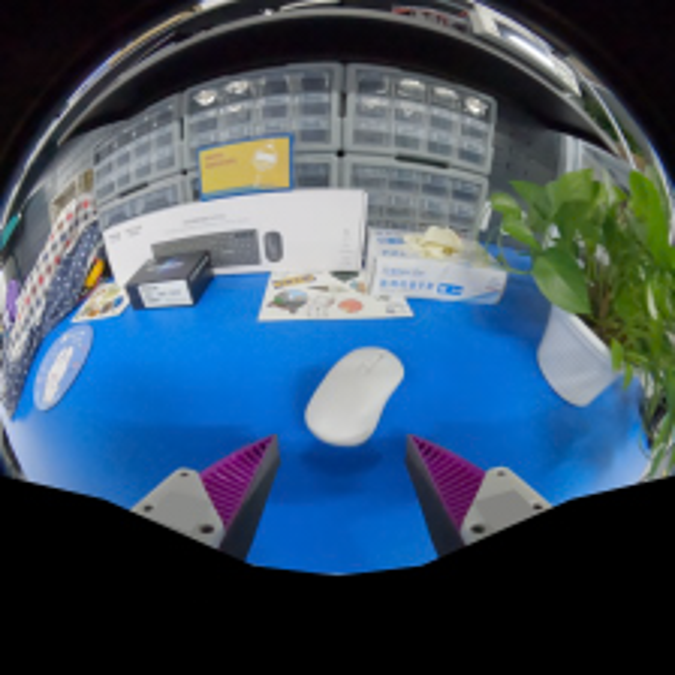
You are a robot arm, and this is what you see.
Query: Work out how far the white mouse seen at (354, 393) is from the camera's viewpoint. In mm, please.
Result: 226
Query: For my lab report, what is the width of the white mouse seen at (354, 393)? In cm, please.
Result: 6.0
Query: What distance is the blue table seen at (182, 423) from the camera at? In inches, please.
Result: 8.7
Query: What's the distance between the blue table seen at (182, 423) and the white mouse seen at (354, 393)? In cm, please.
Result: 17.4
